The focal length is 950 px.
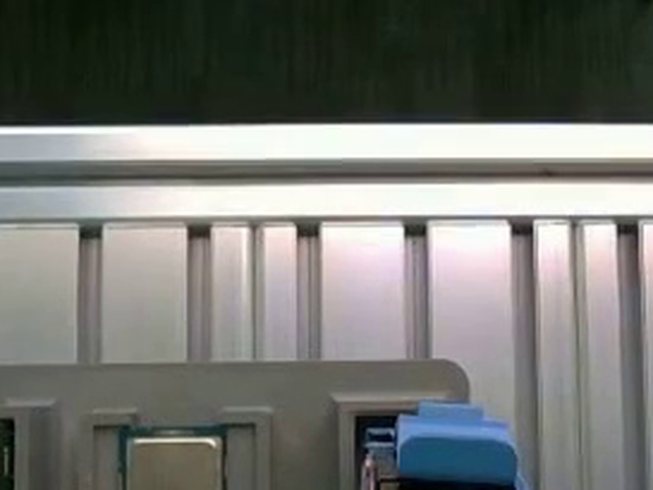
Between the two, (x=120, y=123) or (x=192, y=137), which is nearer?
(x=192, y=137)

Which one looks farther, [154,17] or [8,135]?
[154,17]

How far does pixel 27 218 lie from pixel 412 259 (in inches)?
5.56

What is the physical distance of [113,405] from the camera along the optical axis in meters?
0.329

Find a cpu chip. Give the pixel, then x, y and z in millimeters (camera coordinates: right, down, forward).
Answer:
(173, 481), at (-51, 80, 315)

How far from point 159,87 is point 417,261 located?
0.917m

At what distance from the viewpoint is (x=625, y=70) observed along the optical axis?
1217 mm

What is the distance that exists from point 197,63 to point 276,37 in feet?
0.342

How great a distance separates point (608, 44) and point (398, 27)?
0.891 feet

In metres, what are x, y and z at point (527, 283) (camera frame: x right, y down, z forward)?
(0.075, 0.014, 0.350)

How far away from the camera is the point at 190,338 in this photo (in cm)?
34.5

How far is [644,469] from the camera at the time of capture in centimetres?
33.6

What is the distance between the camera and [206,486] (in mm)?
315

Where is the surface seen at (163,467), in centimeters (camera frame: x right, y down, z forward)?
(-5.5, 7.5, 31.6)

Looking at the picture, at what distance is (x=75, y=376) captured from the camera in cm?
33.4

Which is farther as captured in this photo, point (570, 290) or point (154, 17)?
point (154, 17)

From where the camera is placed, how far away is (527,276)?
35.1 cm

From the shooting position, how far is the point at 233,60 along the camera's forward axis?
1219mm
